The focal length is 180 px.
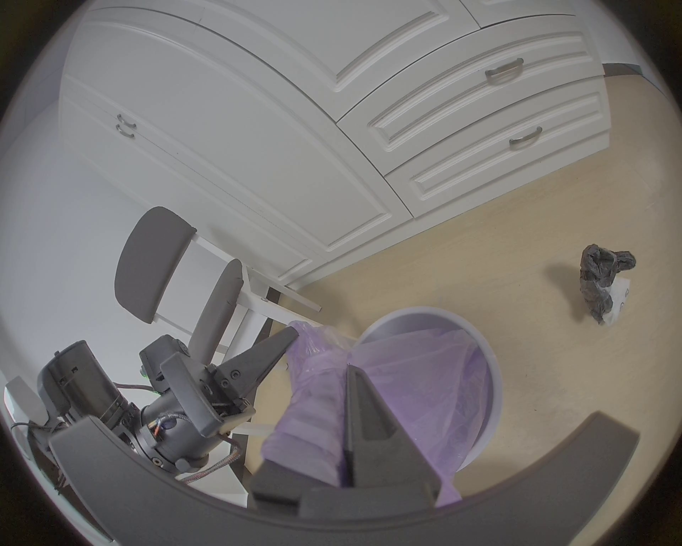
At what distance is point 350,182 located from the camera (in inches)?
19.12

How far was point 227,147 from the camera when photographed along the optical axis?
1.316 feet

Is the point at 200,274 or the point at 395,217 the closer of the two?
the point at 395,217

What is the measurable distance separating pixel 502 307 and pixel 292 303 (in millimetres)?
977

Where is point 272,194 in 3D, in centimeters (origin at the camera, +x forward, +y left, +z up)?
(53.6, 21.8, 25.0)

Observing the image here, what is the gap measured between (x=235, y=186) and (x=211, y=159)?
0.383ft

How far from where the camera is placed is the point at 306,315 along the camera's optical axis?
892 millimetres

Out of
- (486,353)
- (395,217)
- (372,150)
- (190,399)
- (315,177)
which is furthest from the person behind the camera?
(395,217)

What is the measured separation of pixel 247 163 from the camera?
44.5 centimetres

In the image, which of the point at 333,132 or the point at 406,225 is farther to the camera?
the point at 406,225

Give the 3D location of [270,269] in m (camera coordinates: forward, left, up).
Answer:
(0.911, 0.360, 0.021)

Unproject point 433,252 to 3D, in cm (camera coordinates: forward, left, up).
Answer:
(54.5, -29.3, 6.5)

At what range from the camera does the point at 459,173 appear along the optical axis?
0.409 meters

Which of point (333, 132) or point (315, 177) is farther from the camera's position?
point (315, 177)

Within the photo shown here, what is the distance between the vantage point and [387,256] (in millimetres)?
689

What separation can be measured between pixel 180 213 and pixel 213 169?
334mm

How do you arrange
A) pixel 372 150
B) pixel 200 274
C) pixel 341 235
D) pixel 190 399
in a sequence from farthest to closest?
1. pixel 200 274
2. pixel 341 235
3. pixel 372 150
4. pixel 190 399

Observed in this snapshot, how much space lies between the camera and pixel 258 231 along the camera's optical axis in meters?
0.685

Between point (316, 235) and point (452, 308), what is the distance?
509mm

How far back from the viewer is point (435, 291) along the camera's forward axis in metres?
0.483

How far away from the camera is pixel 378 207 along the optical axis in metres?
0.545

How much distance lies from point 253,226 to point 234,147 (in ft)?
1.018

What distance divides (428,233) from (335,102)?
1.588 feet
